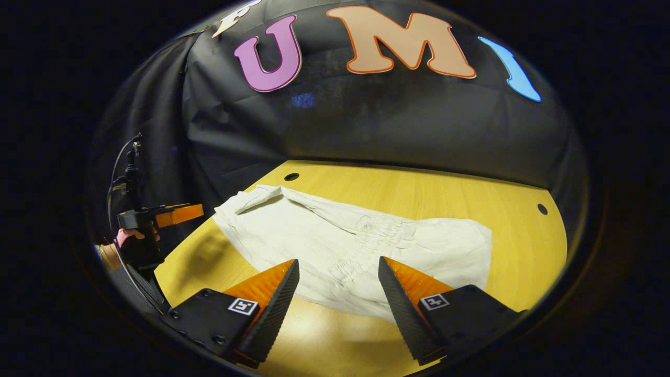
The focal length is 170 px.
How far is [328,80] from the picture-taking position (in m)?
0.36

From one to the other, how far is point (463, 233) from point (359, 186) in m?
0.31

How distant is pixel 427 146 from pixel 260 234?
0.50m

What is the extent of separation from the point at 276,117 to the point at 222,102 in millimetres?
306

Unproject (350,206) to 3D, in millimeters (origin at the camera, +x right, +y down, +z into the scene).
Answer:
(33, 36, 383)

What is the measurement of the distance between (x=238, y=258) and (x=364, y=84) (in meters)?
0.56

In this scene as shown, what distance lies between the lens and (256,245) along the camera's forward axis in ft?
1.05

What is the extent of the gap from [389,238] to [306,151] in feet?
1.51

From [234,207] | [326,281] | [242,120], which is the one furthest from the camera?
[242,120]

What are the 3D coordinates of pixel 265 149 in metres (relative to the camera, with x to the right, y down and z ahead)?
(-0.294, -0.205, 0.639)

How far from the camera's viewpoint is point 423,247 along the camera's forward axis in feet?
0.74

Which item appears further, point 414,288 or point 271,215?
point 271,215

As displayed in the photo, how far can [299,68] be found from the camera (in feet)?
1.13

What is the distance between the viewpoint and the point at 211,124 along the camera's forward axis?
1.837 ft

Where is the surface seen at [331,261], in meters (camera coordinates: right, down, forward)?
(-0.008, 0.131, 0.261)

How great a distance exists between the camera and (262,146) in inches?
24.83

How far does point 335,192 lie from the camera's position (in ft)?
1.50

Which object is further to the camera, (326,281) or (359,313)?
(326,281)

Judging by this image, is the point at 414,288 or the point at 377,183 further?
the point at 377,183

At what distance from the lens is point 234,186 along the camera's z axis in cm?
76.8

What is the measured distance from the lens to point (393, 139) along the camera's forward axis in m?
0.44

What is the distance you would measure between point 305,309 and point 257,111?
0.67 metres

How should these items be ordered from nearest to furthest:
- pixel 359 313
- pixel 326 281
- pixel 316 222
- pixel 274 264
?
pixel 359 313, pixel 326 281, pixel 274 264, pixel 316 222
